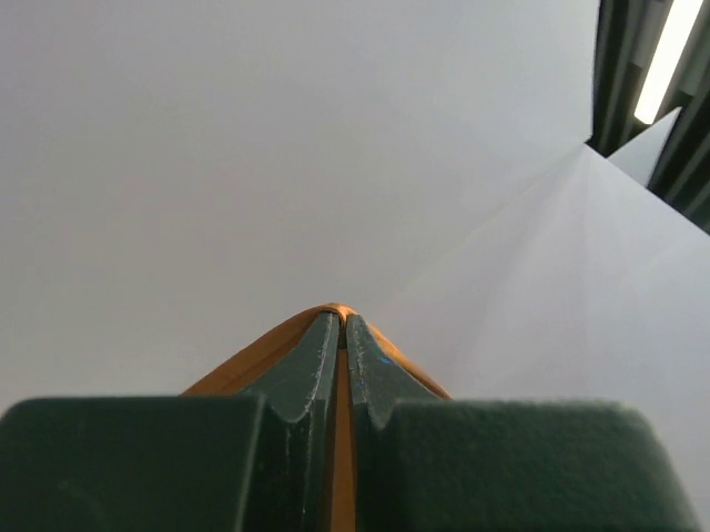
Query: Estimate the distance between the camera and the point at <321, 68>.
Result: 43.8 cm.
Query: Tell me the distance from the viewpoint to the point at <159, 340>.
Result: 56.5 cm.
Query: What's the z-distance of the point at <598, 273> from the camera?
Result: 77.0 cm.
Query: For my depth test, please say which of the point at <115, 192> and the point at <663, 365> is the farther object.
Result: The point at <663, 365>.
